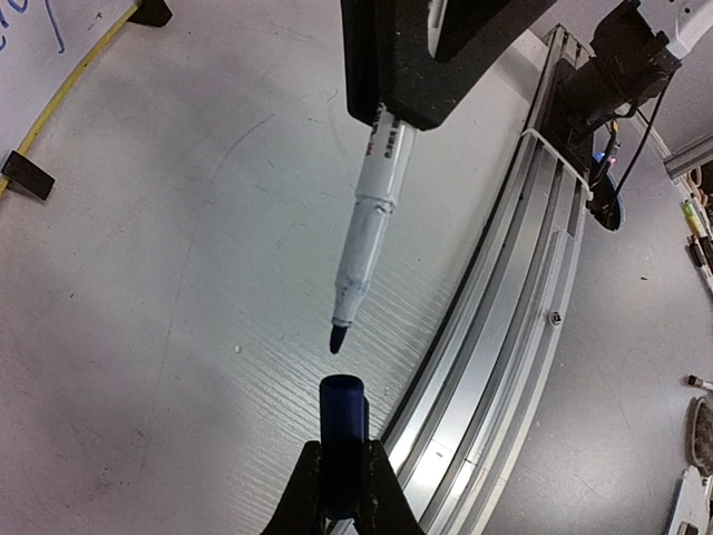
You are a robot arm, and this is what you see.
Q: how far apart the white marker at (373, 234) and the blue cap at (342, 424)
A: 46 millimetres
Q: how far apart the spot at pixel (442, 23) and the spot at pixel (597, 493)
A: 347 millimetres
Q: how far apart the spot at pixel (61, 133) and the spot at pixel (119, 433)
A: 179 millimetres
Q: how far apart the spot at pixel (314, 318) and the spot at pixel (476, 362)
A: 105 millimetres
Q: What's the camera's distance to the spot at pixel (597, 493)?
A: 228 millimetres
